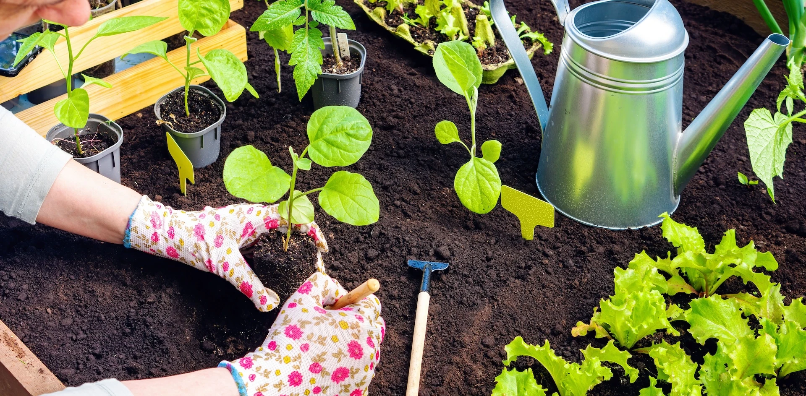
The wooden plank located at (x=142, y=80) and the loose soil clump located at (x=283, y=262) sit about 0.361 meters from each other.
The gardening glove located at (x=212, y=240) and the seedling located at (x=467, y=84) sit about 0.297 meters from each other.
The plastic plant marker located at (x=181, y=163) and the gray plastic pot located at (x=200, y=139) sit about 0.051 meters from each other.
